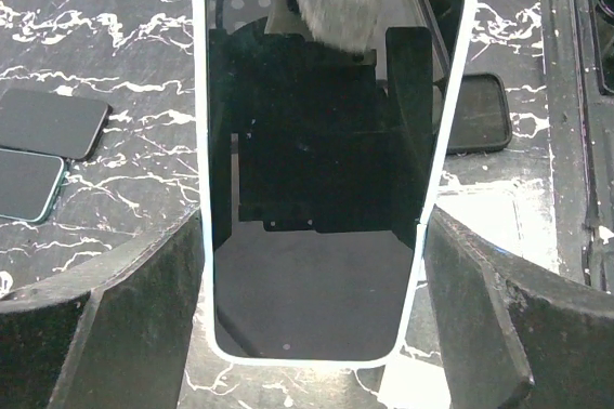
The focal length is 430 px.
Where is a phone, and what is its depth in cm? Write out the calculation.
Position in the image: (22, 181)
Edge pixels: (15, 219), (25, 151)
Apparent span = √((25 - 15)² + (219 - 151)²) = 69 px
Physical span ≈ 7.6 cm
Depth = focal length · physical span / apparent span = 430 · 7.6 / 69 = 47.4 cm
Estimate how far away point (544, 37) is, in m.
0.403
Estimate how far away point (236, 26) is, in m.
0.112
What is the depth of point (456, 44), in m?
0.116
